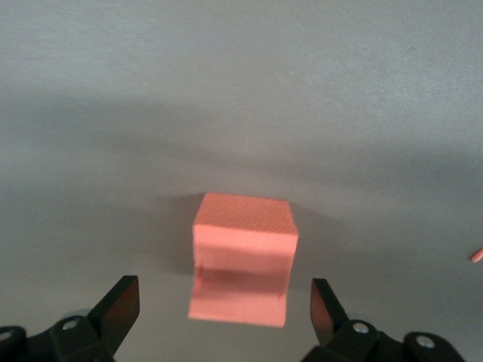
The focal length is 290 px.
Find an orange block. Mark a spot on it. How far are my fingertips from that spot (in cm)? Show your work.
Where the fingertips would meet: at (225, 294), depth ≈ 16.4 cm
Orange block: at (245, 237), depth ≈ 15.8 cm
Ahead = object depth − fingertip depth = 15.8 − 16.4 = -0.6 cm
Right of the fingertips ≈ 1.1 cm
Down from the fingertips ≈ -3.4 cm
Straight-line distance = √(ahead² + right² + down²) = √((-0.6)² + 1.1² + (-3.4)²) = 3.6 cm
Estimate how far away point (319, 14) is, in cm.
17.6
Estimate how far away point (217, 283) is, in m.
0.165
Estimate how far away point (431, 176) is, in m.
0.202
